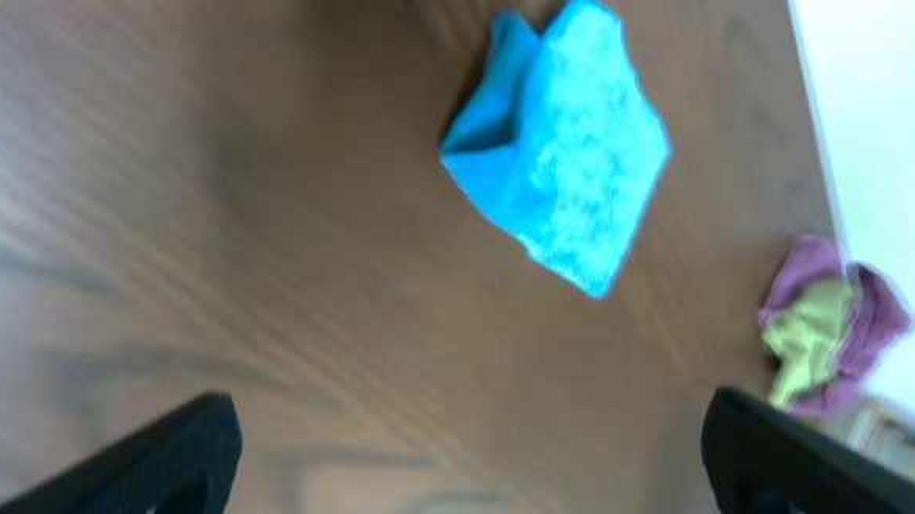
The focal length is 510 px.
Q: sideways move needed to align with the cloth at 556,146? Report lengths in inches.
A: right by 2.1
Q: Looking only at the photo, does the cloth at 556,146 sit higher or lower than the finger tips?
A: higher
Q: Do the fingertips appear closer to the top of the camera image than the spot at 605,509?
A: yes
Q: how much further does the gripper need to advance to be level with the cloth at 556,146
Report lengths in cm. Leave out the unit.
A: 21.1
